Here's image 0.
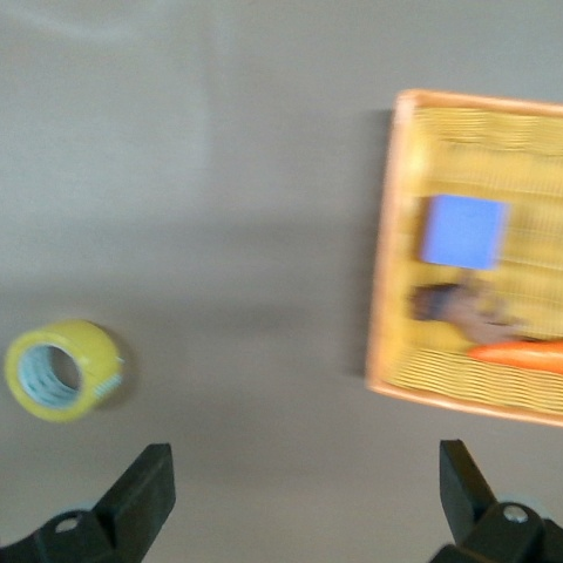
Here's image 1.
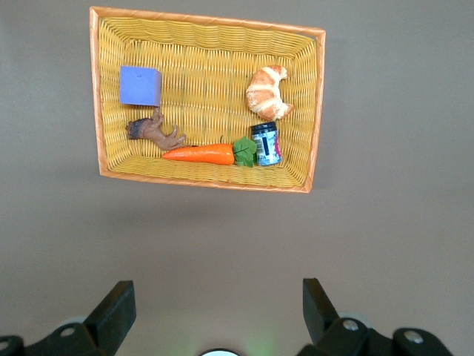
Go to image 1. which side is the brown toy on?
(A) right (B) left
(B) left
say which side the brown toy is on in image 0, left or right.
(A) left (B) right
(B) right
